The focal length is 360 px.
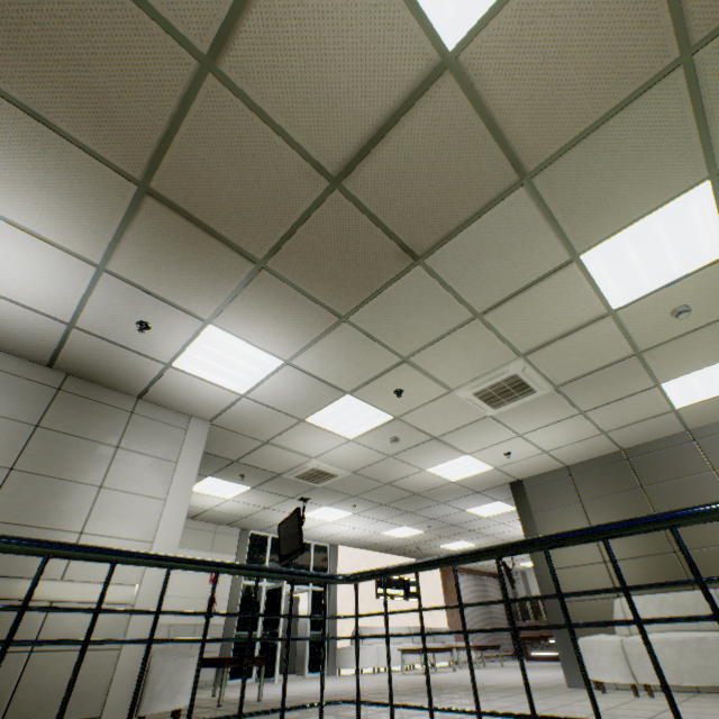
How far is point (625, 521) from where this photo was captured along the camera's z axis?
1479mm

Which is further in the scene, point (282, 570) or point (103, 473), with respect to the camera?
point (103, 473)

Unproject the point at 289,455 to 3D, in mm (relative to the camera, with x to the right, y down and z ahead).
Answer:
(-1250, 1711, 6402)

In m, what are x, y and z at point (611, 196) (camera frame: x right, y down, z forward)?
(1.97, -1.27, 2.80)

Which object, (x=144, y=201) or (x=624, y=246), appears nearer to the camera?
(x=144, y=201)

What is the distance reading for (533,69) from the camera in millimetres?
2168

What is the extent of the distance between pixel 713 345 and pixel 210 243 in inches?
224

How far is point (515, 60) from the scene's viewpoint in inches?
83.9

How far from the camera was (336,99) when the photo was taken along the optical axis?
226cm

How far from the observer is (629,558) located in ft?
19.3

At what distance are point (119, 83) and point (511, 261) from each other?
123 inches

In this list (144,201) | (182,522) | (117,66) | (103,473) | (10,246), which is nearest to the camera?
(117,66)

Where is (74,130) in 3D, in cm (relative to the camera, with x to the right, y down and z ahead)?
(-187, -150, 236)

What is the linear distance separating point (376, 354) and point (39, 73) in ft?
11.1

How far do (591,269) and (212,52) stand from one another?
11.2ft

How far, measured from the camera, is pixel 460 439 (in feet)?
20.0

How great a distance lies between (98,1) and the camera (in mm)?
1895

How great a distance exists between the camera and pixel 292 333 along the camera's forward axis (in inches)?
154

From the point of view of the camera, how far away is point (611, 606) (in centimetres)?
579

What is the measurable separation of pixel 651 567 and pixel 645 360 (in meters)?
3.63

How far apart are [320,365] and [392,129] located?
8.69 feet

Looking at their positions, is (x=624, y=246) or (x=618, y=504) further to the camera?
(x=618, y=504)

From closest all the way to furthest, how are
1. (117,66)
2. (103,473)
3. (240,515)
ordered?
(117,66)
(103,473)
(240,515)
